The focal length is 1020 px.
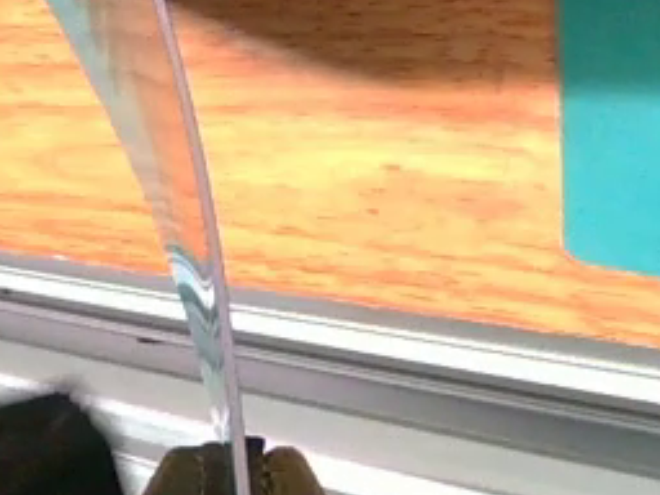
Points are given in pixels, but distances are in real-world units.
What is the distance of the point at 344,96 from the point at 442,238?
24 millimetres

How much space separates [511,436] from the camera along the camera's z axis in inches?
6.85

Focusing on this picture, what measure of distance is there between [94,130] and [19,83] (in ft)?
0.045

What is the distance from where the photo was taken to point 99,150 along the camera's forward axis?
154 millimetres

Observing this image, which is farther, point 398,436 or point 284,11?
point 398,436

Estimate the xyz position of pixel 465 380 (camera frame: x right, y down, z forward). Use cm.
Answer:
(2.2, 2.2, 17.8)

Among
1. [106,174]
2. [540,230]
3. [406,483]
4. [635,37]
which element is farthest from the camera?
[406,483]

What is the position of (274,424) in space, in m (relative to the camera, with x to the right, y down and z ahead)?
(-0.011, 0.033, 0.193)

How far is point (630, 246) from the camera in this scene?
12.4 cm

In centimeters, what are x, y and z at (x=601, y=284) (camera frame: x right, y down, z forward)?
(3.3, 0.4, 13.1)

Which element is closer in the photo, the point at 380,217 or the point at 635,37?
the point at 635,37

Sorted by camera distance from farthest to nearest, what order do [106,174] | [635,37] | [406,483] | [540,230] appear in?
[406,483] → [106,174] → [540,230] → [635,37]

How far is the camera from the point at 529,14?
10.7 cm

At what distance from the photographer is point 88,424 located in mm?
71

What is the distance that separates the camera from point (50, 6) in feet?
0.425

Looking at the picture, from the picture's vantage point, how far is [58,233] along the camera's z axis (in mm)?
175

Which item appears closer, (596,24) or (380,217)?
(596,24)

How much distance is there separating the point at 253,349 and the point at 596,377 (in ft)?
0.225

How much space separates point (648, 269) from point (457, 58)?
0.115ft

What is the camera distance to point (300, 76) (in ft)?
0.413

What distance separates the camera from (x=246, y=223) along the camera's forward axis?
151 mm
